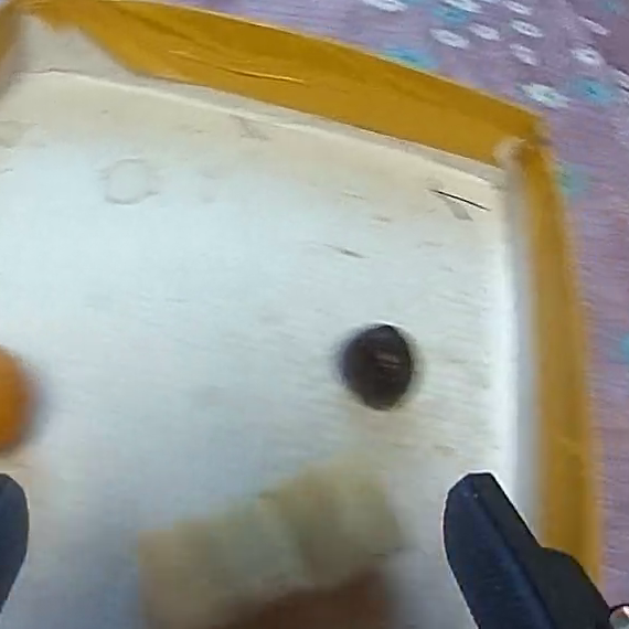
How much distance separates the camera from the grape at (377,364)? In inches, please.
7.9 in.

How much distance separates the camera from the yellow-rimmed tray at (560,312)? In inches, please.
8.0 in.

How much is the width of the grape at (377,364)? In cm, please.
2.5 cm.

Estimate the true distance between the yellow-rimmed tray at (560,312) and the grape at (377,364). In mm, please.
65 mm.

